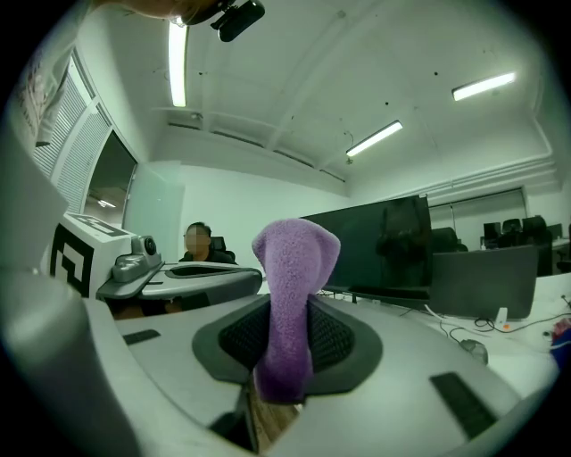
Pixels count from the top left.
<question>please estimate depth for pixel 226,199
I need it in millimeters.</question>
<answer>around 2347 millimeters</answer>
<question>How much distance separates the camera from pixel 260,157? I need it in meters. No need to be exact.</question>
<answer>around 2.86 meters</answer>
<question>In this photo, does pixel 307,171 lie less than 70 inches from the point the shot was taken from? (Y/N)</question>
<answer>N</answer>
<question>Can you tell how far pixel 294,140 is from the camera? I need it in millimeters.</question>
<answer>around 2868 millimeters</answer>
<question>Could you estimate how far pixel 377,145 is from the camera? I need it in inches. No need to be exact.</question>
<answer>around 98 inches</answer>
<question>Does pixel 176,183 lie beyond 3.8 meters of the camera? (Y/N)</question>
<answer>N</answer>
